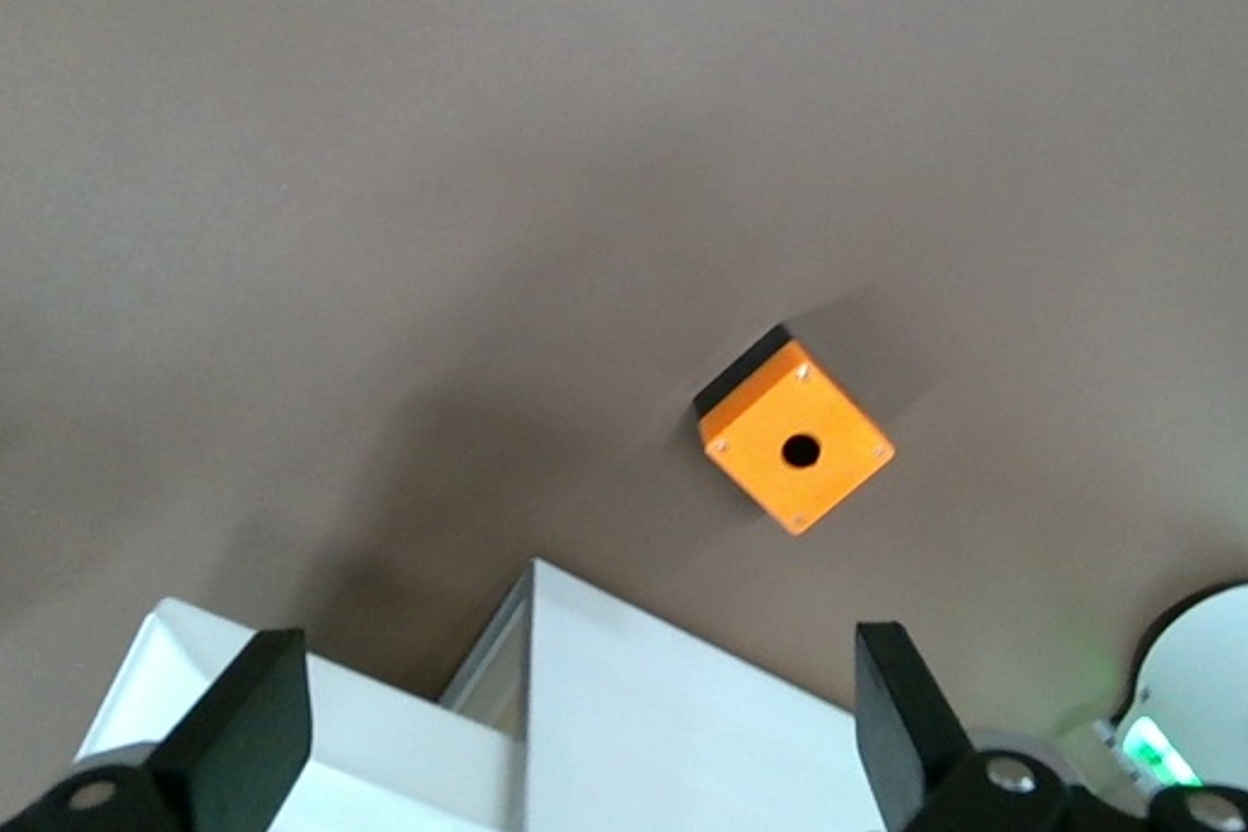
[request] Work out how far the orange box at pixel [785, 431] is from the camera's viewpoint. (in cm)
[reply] about 49.3 centimetres
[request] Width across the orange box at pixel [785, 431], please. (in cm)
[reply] about 9.6 centimetres
